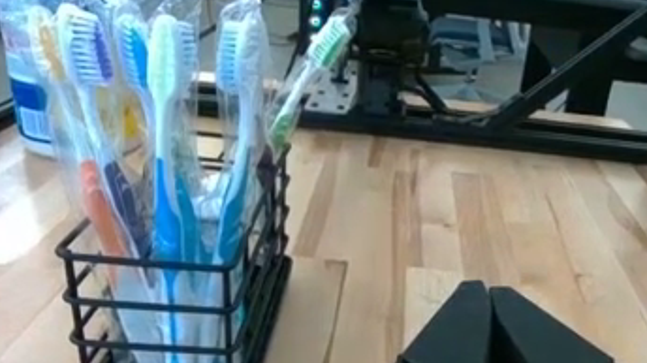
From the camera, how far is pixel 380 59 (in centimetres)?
69.3

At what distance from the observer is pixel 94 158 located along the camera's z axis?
273mm

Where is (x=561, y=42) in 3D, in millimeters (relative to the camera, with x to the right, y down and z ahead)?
(457, -269, 1121)

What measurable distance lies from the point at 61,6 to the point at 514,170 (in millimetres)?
502

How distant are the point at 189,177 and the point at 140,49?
53 millimetres

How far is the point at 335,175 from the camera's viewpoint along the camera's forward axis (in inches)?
23.82

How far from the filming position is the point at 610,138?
70.6cm

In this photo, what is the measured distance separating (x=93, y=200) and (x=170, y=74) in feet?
0.239

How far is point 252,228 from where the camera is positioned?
313 mm

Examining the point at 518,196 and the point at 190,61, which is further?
the point at 518,196

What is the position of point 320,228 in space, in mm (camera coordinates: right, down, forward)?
(0, 39, 509)

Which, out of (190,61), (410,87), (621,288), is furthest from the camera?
(410,87)

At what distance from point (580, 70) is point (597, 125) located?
11.0cm

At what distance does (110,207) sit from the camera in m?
0.277

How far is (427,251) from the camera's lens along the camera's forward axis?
0.482 meters

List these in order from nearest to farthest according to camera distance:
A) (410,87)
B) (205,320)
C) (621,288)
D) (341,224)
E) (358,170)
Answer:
(205,320)
(621,288)
(341,224)
(358,170)
(410,87)

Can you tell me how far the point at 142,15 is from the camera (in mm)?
243

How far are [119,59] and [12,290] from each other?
23.4cm

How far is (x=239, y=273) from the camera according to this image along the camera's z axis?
0.295 metres

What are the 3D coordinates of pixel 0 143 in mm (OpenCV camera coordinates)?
(-297, -34, 632)

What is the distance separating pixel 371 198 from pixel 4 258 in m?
0.284

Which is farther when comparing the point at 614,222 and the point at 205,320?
the point at 614,222

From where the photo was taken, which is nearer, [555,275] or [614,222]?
[555,275]
